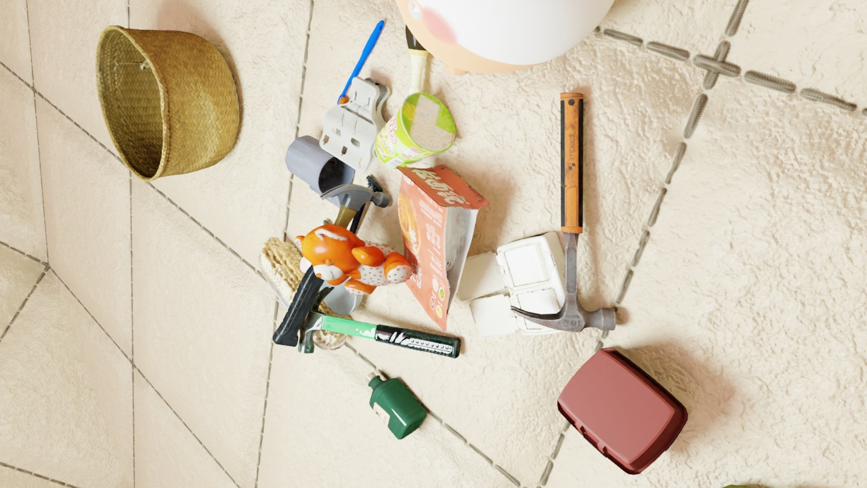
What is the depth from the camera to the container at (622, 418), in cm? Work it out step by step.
Edges: (576, 372), (665, 450)
Actual size across the view: about 15.7 cm
Size in pixels = sqrt((665 - 576)^2 + (450 - 372)^2) = 118 px
Focal length: about 620 px
Distance from the camera = focal length * actual size / size in pixels = 620 * 15.7 / 118 = 82.5 cm
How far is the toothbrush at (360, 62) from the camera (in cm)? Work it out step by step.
Edges: (382, 20), (340, 103)
Actual size across the view: about 15.9 cm
Size in pixels = sqrt((382 - 340)^2 + (103 - 20)^2) = 93 px
Distance from the camera = focal length * actual size / size in pixels = 620 * 15.9 / 93 = 106.0 cm
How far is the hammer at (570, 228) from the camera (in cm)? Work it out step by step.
Edges: (561, 93), (597, 329)
Actual size across the view: about 31.6 cm
Size in pixels = sqrt((597 - 561)^2 + (329 - 93)^2) = 239 px
Distance from the camera = focal length * actual size / size in pixels = 620 * 31.6 / 239 = 82.0 cm
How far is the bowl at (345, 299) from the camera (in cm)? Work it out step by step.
Edges: (331, 291), (355, 310)
Actual size across the view: about 5.9 cm
Size in pixels = sqrt((355 - 331)^2 + (310 - 291)^2) = 31 px
Distance from the camera = focal length * actual size / size in pixels = 620 * 5.9 / 31 = 118.0 cm
